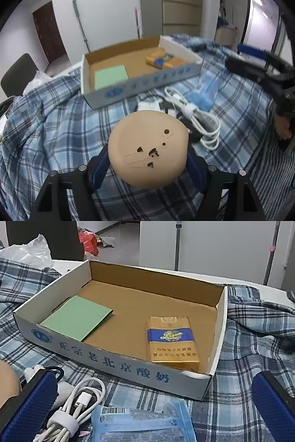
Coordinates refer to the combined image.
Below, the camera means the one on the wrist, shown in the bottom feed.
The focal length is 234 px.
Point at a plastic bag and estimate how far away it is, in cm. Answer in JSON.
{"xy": [29, 253], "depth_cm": 43.0}
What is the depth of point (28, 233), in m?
0.974
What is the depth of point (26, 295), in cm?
33.9
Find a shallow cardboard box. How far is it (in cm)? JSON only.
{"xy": [115, 358], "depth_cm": 21.7}
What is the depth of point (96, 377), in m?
0.234
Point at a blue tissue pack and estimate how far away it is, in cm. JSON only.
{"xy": [142, 430], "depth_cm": 15.6}
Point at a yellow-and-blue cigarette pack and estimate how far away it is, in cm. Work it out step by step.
Pixel: (172, 343)
Endpoints: (147, 342), (195, 343)
Span in pixels = √((195 - 147)² + (343 - 342)²) = 48 px
Actual span ≈ 5.3 cm
Distance from the camera = focal length × actual span / span in pixels = 234 × 5.3 / 48 = 25.8 cm
